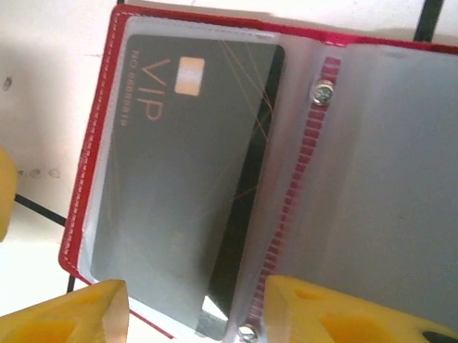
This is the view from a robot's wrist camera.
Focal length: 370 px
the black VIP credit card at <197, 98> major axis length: 0.080 m
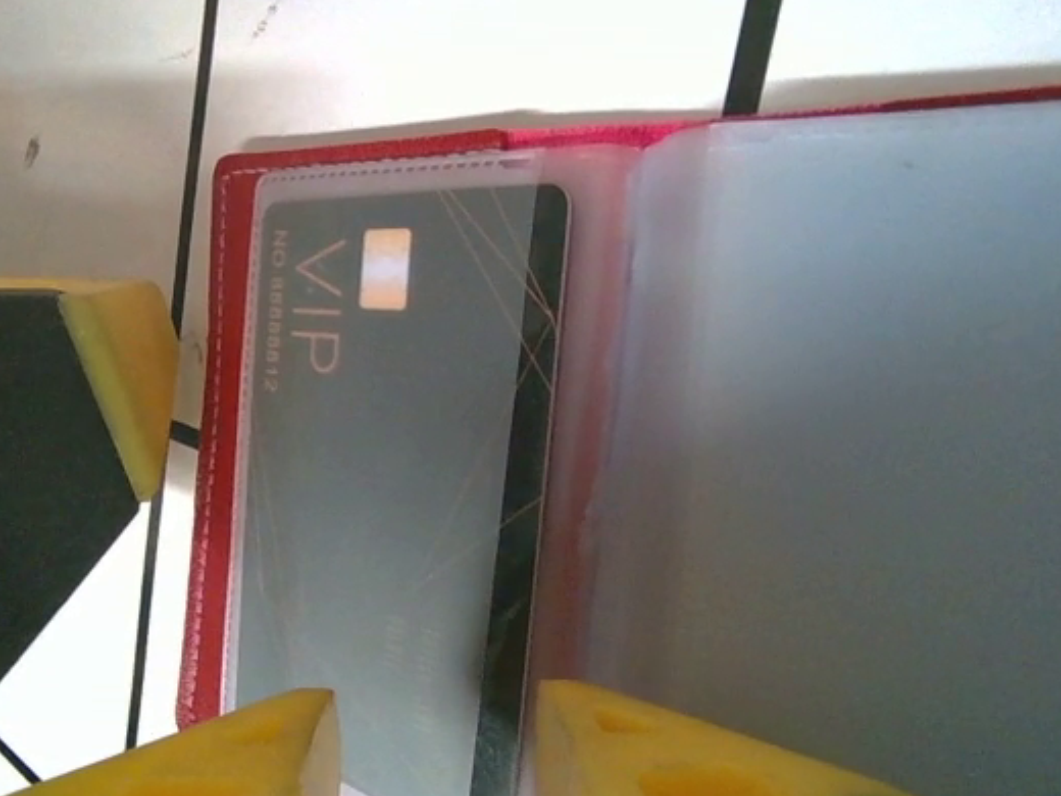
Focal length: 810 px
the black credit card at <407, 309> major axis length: 0.085 m
